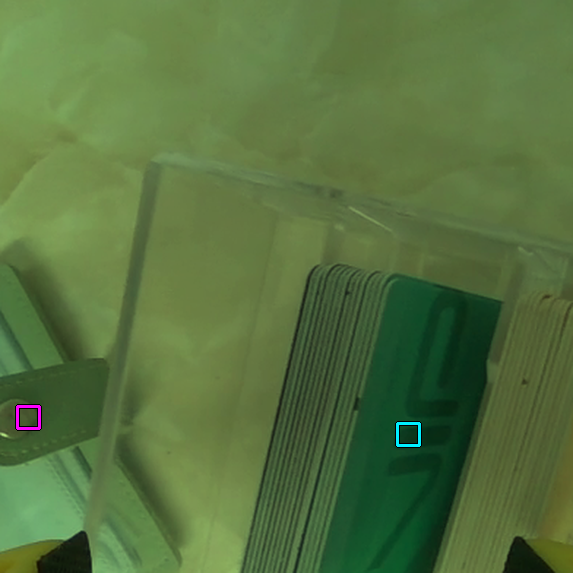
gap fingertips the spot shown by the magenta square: 8.8 centimetres
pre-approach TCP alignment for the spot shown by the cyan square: 2.1 centimetres right / 1.2 centimetres up
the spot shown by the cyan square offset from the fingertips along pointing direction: 2.1 centimetres
